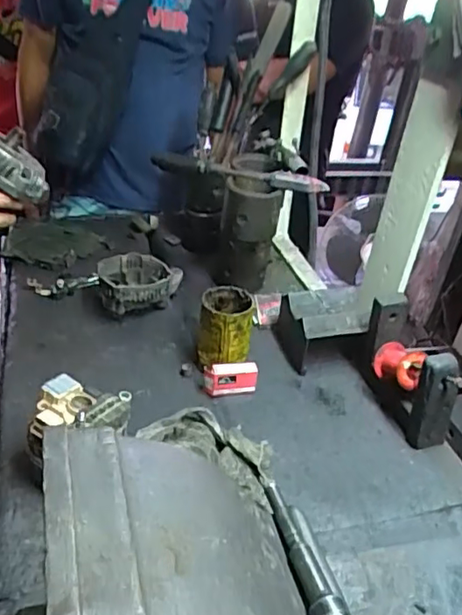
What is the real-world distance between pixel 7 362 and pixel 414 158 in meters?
0.753

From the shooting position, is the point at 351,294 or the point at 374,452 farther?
the point at 351,294

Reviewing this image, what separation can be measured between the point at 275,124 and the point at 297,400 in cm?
64.8

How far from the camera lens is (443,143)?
0.977 meters

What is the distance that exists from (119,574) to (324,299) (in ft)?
2.214

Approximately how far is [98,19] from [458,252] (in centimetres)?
200.3

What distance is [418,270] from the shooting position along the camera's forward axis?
104.62 inches

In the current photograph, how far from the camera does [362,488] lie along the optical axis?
0.727 metres

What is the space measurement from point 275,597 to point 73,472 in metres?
0.141

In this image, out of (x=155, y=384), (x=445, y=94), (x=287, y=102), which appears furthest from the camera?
(x=287, y=102)

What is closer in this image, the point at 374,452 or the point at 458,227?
the point at 374,452

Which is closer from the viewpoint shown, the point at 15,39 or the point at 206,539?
the point at 206,539

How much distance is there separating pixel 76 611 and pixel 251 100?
3.254 ft

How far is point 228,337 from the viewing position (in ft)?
2.724

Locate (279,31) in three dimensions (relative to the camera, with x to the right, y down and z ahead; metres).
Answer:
(0.090, -0.514, 1.122)

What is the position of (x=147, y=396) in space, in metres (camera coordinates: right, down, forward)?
(-0.117, 0.125, 0.820)

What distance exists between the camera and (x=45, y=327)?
3.140 ft

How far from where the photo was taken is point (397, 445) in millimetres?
792

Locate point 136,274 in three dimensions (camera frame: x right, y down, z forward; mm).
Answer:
(-169, -59, 1053)

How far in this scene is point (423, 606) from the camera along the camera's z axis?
431 mm

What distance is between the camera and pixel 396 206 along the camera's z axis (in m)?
1.111

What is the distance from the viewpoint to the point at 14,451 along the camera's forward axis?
0.692 metres

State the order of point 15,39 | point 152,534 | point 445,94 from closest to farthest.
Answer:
point 152,534 → point 445,94 → point 15,39
